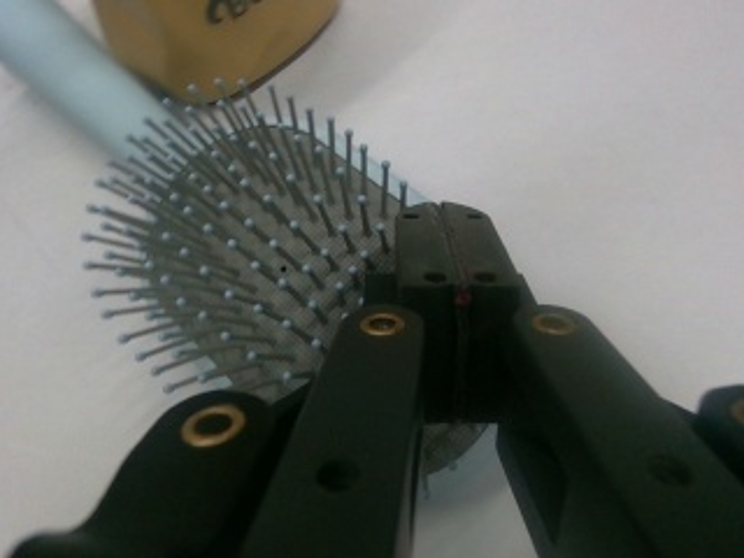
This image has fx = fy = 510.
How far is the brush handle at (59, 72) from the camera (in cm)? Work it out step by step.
Physical size ≈ 2.5 cm
Edges: (42, 91), (92, 39)
Size in pixels = √((92 − 42)² + (91 − 39)²) = 72 px
Distance = focal length × physical size ÷ size in pixels = 510 × 2.5 ÷ 72 = 17.7 cm
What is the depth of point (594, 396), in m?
0.064
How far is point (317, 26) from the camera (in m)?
0.177
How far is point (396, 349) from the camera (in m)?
0.074
